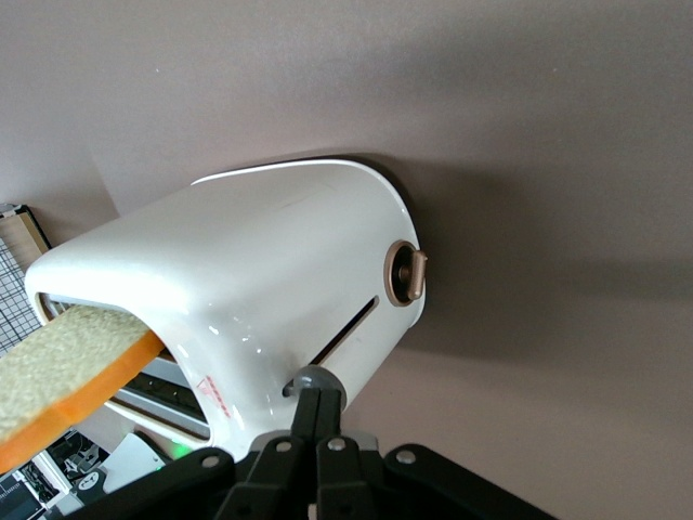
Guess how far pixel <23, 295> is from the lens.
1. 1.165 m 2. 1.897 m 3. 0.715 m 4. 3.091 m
3
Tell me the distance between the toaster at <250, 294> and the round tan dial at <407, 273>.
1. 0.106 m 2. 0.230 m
1
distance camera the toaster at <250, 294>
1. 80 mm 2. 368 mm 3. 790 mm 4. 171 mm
4
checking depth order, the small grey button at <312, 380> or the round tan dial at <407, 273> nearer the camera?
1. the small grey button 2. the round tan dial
1
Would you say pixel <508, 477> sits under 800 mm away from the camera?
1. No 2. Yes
2
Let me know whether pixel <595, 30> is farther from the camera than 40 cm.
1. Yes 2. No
2
